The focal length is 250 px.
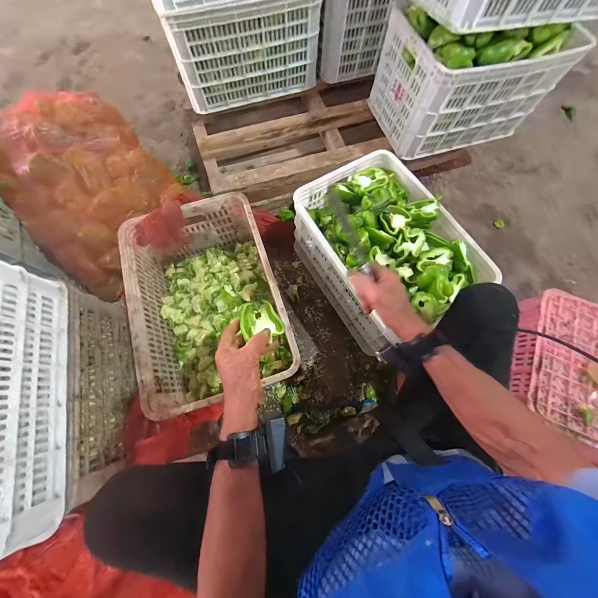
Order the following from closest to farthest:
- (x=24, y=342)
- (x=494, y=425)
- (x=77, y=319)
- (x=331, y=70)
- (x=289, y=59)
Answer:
1. (x=494, y=425)
2. (x=24, y=342)
3. (x=77, y=319)
4. (x=289, y=59)
5. (x=331, y=70)

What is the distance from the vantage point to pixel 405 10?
0.71 m

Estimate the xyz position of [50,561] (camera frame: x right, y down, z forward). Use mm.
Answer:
(-529, 558, 542)

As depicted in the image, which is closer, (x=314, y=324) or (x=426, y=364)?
(x=426, y=364)

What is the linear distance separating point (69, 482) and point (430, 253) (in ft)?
3.12

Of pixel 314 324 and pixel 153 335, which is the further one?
pixel 314 324

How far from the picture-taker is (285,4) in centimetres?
76.7

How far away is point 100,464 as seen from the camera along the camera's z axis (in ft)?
1.95

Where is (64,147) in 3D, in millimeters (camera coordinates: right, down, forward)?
(-758, -488, 822)

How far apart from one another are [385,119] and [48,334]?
3.912 ft

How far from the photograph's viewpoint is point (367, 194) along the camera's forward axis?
671 mm

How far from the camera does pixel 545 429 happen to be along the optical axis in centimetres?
30.0

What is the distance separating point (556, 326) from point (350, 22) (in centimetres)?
111.9

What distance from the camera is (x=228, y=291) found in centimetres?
78.3

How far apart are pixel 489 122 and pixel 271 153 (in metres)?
0.78

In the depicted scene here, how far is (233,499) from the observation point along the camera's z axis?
315 mm

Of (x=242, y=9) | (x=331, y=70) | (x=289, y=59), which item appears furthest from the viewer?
(x=331, y=70)

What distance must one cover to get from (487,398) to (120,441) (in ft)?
2.73

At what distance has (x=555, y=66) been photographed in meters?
0.75

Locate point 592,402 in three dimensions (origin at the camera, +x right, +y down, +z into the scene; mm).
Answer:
(673, 237, 583)

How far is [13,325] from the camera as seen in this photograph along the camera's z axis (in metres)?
0.48

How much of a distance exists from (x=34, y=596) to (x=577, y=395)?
1.24 m

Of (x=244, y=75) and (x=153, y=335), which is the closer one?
(x=153, y=335)
